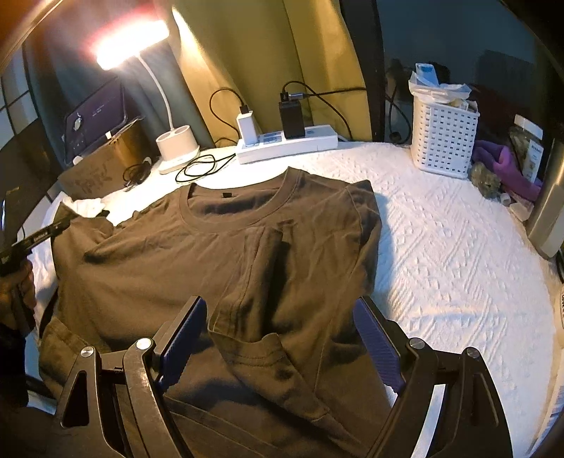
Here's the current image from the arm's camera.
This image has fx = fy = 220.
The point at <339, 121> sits 35.3 centimeters from the camera.
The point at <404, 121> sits 30.3 centimeters from the camera.
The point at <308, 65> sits 28.8 centimeters from the camera.
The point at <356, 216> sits 21.7 centimeters from the camera.
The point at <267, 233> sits 21.2 centimeters from the camera.
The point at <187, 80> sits 33.0 centimeters from the camera.
